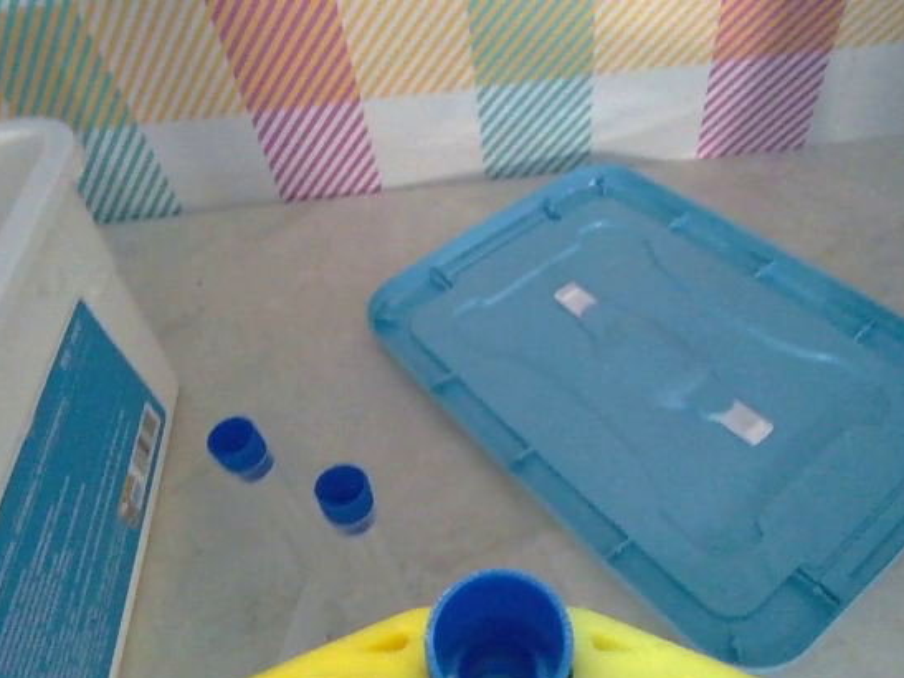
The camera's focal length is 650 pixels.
Query: One person says the blue cap @ (501, 629) is left of the blue lid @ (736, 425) in the camera view; another says right. Which word did the correct person use: left or right?
Result: left
Query: Hooking the blue lid and towing it leftward across the picture would take it which way, toward the centre or away from the centre?
Result: toward the centre
